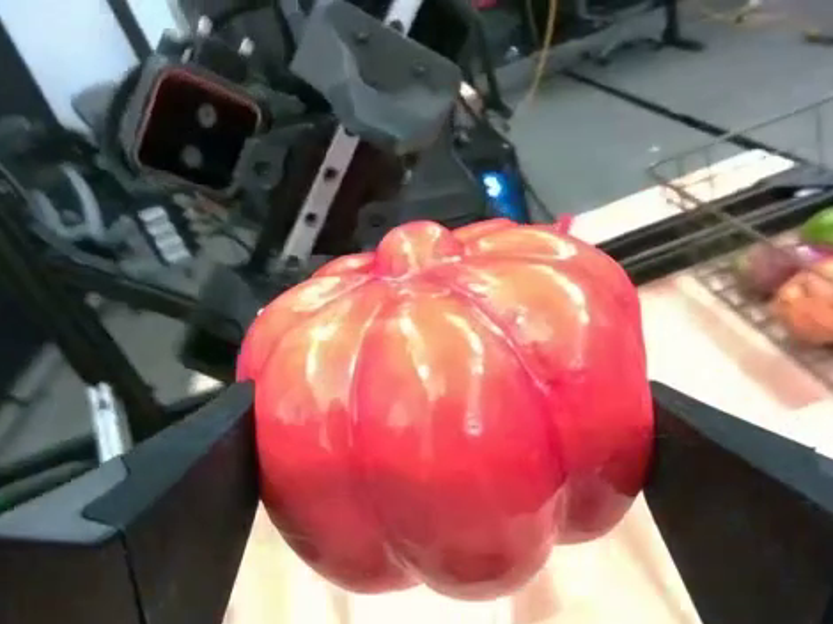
**Give the depth of the orange-red ribbed pumpkin near <451, 417> relative to the camera.**
That's 8.1 cm.

**Measure the width of the orange-red ribbed pumpkin near <451, 417> from the image.**
roughly 6.2 cm

